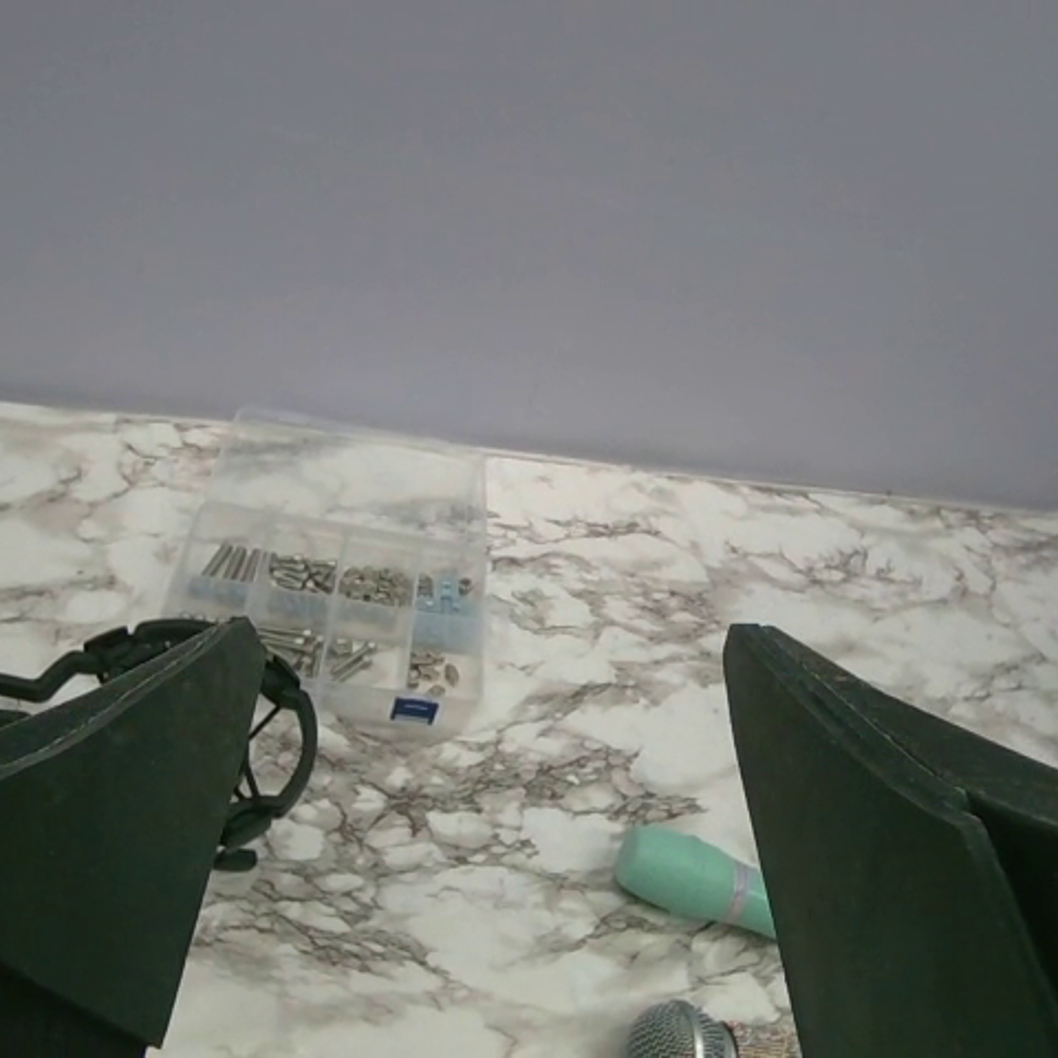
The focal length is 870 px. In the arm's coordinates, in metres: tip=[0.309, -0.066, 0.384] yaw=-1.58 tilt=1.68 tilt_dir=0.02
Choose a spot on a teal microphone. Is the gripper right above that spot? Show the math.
Teal microphone: pixel (677, 871)
Spot straight below the gripper: below the picture
Error right in the picture: about 0.180 m
Error up in the picture: about 0.127 m
Picture right, in the arm's axes = (cos(yaw), sin(yaw)) = (cos(-1.58), sin(-1.58)) = (-0.009, -1.000)
Picture up, in the arm's axes = (-sin(yaw), cos(yaw)) = (1.000, -0.009)
Move = error right * picture right + error up * picture up = 0.180 * (-0.009, -1.000) + 0.127 * (1.000, -0.009) = (0.125, -0.181) m
Goal = tip + move = (0.309, -0.066) + (0.125, -0.181) = (0.434, -0.247) m
Length of the move = sqrt(0.125^2 + (-0.181)^2) = 0.220 m
Lined up (within 0.02 m)? 0.220 >= 0.02, so no
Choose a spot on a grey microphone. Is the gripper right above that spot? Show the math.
Grey microphone: pixel (684, 1019)
Spot straight below the gripper: below the picture
Error right in the picture: about 0.172 m
Error up in the picture: about 0.047 m
Picture right, in the arm's axes = (cos(yaw), sin(yaw)) = (cos(-1.58), sin(-1.58)) = (-0.009, -1.000)
Picture up, in the arm's axes = (-sin(yaw), cos(yaw)) = (1.000, -0.009)
Move = error right * picture right + error up * picture up = 0.172 * (-0.009, -1.000) + 0.047 * (1.000, -0.009) = (0.045, -0.172) m
Goal = tip + move = (0.309, -0.066) + (0.045, -0.172) = (0.354, -0.238) m
Length of the move = sqrt(0.045^2 + (-0.172)^2) = 0.178 m
Lined up (within 0.02 m)? 0.178 >= 0.02, so no
